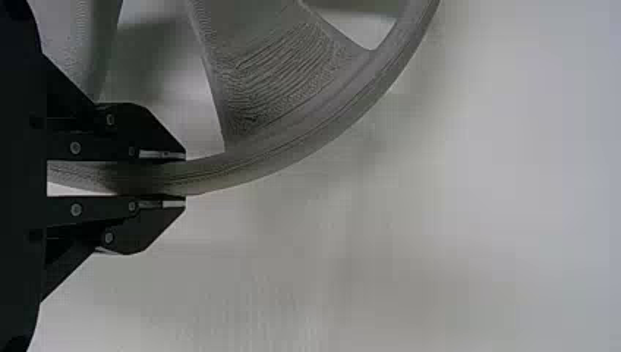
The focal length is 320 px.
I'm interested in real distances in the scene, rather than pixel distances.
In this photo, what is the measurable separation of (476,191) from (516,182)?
0.030 meters

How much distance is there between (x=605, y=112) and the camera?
228mm

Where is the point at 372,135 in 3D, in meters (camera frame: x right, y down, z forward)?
(0.041, -0.029, 0.215)

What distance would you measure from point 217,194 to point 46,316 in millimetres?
125

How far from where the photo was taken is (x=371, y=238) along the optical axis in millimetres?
209

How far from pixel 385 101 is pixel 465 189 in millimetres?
81

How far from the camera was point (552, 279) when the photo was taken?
216 millimetres

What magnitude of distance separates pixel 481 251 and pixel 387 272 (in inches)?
2.64

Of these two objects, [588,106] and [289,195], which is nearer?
[289,195]

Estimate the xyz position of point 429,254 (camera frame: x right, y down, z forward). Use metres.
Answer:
(0.079, 0.051, 0.212)

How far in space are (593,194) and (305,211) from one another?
0.677 ft

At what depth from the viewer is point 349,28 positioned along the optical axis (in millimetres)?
214

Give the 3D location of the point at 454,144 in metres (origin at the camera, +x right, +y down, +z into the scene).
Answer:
(0.099, -0.024, 0.219)

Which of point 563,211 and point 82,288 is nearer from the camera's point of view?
point 82,288

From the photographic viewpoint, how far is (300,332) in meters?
0.201

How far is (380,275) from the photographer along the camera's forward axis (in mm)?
208

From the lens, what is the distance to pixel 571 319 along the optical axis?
0.706ft

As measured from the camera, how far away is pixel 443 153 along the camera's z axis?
0.714 ft

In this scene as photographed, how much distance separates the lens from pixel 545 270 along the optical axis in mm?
217

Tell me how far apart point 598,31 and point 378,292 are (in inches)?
9.88
